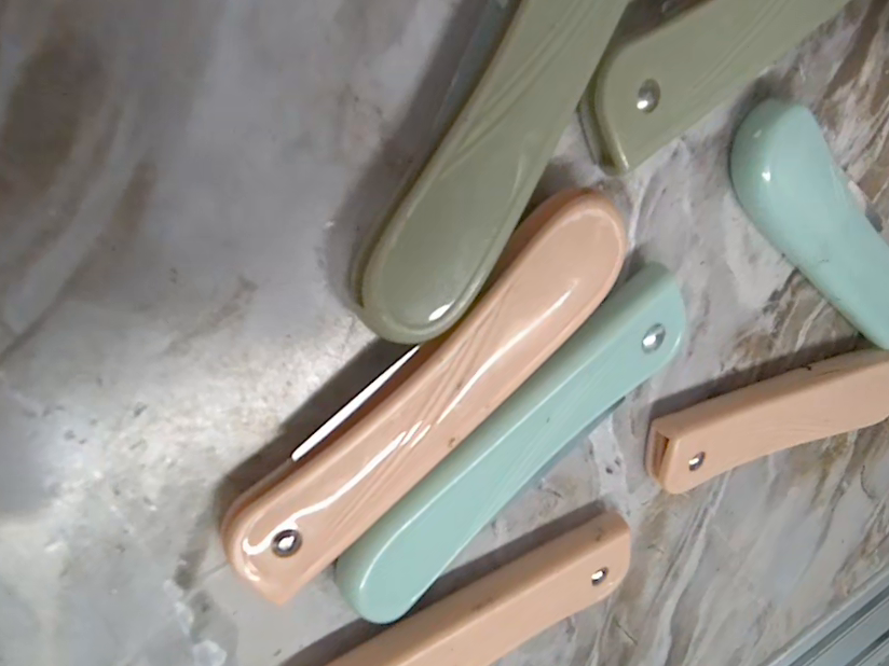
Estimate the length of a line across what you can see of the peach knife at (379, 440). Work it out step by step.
Real size ~ 9.7 cm
Edges: (241, 576), (616, 210)
Apparent size = sqrt((616 - 241)**2 + (576 - 210)**2) = 524 px
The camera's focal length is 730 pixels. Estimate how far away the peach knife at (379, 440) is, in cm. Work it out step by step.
Depth = focal length * real size / apparent size = 730 * 9.7 / 524 = 13.5 cm
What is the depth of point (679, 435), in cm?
18.2
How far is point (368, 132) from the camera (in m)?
0.12
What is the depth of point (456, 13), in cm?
12.5
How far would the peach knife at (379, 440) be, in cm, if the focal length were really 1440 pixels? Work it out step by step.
Depth = focal length * real size / apparent size = 1440 * 9.7 / 524 = 26.7 cm
